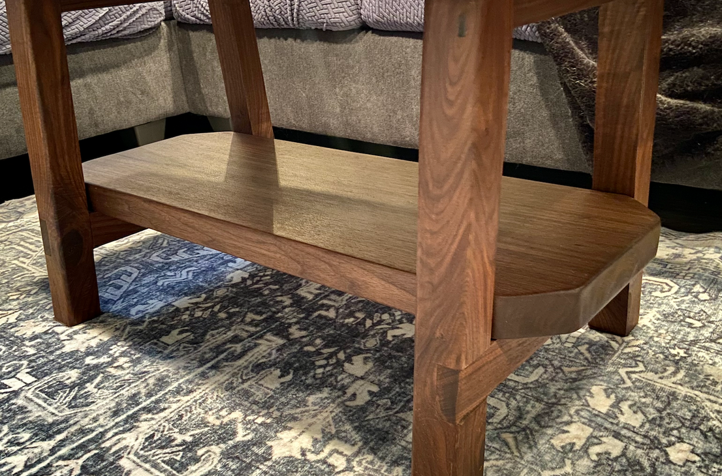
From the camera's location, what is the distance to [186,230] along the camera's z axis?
99 centimetres

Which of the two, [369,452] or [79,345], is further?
[79,345]

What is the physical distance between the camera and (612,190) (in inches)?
38.0

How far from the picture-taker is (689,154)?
1327 millimetres

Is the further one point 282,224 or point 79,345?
point 79,345

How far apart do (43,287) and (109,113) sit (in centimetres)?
82

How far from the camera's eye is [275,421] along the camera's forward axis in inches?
34.9

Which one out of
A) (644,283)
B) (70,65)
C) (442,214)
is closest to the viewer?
(442,214)

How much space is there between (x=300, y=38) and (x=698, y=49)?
97 cm

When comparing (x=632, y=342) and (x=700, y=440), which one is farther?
(x=632, y=342)

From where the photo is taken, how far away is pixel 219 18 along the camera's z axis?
4.31 feet

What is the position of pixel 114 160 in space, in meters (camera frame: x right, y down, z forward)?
(-0.44, -0.14, 1.26)

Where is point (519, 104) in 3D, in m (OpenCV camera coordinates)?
(0.33, -0.28, 1.50)

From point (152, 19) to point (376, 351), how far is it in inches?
56.6

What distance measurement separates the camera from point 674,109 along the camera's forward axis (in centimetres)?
128

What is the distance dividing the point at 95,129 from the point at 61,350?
3.38 ft

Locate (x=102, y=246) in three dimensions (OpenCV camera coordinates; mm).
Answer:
(-552, 19, 1516)

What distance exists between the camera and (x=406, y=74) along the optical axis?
5.38 feet

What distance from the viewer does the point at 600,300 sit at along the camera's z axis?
0.72m

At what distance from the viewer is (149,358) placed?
41.0 inches

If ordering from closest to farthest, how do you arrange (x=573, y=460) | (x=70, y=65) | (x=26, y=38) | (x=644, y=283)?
(x=573, y=460), (x=26, y=38), (x=644, y=283), (x=70, y=65)

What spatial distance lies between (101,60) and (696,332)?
1.63 metres

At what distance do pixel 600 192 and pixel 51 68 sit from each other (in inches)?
31.8
